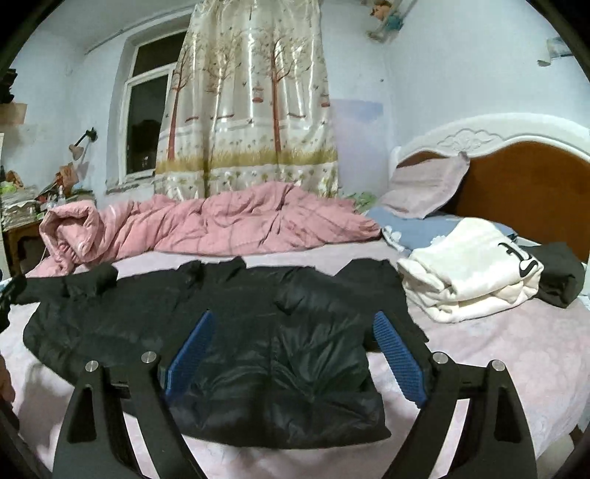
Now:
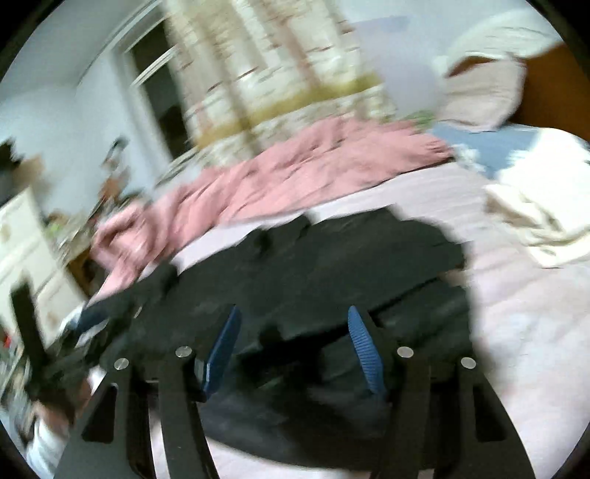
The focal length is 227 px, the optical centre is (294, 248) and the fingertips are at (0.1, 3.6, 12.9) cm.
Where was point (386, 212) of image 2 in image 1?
[313, 269]
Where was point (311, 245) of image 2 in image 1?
[239, 285]
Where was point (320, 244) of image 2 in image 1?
[249, 286]
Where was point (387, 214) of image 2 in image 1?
[315, 271]
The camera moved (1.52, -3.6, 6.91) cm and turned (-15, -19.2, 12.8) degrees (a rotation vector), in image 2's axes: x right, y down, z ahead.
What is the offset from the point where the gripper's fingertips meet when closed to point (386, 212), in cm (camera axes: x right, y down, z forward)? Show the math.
Same point in image 1: (313, 269)
Lens distortion: too large to triangulate
Estimated depth: about 33.6 cm
Right of the camera: about 14.6 cm
Down from the camera: about -5.6 cm
From the fingertips = (right, down, depth) - fingertips = (14.6, -5.6, 33.6) - (0.1, 3.6, 12.9) = (14.5, -9.2, 20.7) cm
Between the fingers? no
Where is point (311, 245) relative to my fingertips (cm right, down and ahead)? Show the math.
Same point in image 1: (239, 285)
Lens distortion: too large to triangulate
Estimated depth: about 38.7 cm
Right of the camera = (x - centre x) * depth / focal length = (311 - 294) * 38.7 / 227 = 2.9 cm
Down from the camera = (y - centre y) * depth / focal length = (245 - 248) * 38.7 / 227 = -0.5 cm
From the fingertips = (right, down, depth) - fingertips = (2.9, -0.5, 38.7) - (0.1, 3.6, 12.9) = (2.8, -4.1, 25.8) cm
Between the fingers? no
